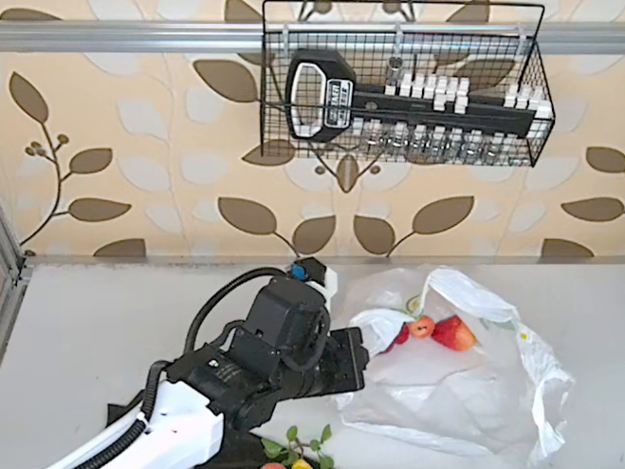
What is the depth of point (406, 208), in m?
1.182
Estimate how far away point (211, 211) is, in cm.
119.5
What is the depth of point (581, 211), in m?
1.181
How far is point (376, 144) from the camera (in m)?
0.907
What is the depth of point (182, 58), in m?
0.980
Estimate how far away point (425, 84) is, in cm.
83.3
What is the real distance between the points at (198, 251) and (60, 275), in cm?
24.5
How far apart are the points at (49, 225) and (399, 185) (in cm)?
60.9
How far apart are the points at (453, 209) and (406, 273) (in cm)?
25.3
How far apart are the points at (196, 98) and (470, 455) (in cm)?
63.5
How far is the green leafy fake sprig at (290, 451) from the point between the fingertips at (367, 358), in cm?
22.1
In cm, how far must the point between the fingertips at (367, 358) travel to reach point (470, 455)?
19.1
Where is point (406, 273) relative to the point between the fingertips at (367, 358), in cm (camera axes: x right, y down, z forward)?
7.1, -11.3, 17.1
